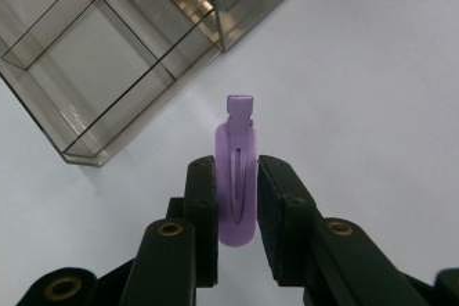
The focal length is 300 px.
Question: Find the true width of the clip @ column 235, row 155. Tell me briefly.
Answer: roughly 13 mm

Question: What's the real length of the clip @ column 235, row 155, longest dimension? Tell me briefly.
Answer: Maybe 51 mm.

